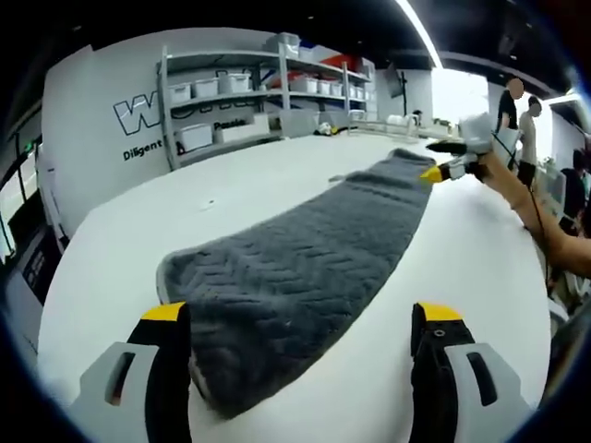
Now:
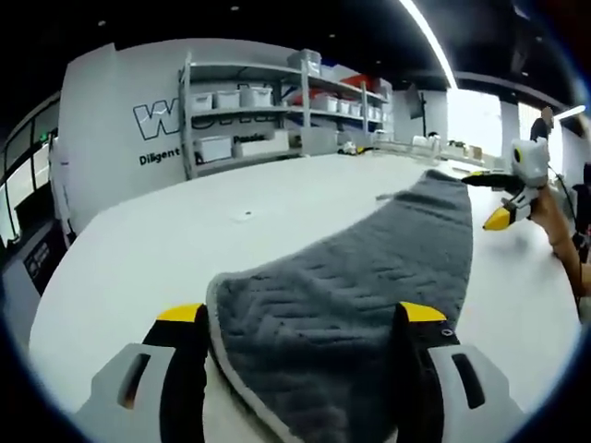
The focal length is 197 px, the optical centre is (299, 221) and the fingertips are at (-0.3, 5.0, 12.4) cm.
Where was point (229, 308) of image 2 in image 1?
[174, 279]
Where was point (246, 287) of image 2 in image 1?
[191, 263]
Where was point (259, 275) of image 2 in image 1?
[200, 251]
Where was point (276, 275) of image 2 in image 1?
[213, 252]
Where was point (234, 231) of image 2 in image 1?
[197, 219]
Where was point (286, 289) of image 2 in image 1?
[219, 263]
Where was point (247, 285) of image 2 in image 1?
[193, 261]
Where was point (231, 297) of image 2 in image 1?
[176, 270]
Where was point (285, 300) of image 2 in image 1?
[216, 272]
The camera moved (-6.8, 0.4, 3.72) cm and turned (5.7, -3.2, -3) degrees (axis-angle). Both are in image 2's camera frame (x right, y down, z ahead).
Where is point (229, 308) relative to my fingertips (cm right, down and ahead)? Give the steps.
Same point in image 1: (174, 279)
Lens distortion: too large to triangulate
Estimated depth: about 13.1 cm
Right of the camera: about -5.3 cm
Down from the camera: about 6.6 cm
Offset = (right, down, depth) - fingertips = (-5.3, 6.6, 13.1) - (-0.3, 5.0, 12.4) = (-5.0, 1.6, 0.7) cm
Is that point where the fingertips would close? no
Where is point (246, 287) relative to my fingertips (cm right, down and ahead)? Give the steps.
Same point in image 1: (191, 263)
Lens distortion: too large to triangulate
Estimated depth: about 15.6 cm
Right of the camera: about -4.6 cm
Down from the camera: about 5.6 cm
Offset = (right, down, depth) - fingertips = (-4.6, 5.6, 15.6) - (-0.3, 5.0, 12.4) = (-4.3, 0.6, 3.2) cm
Is that point where the fingertips would close? no
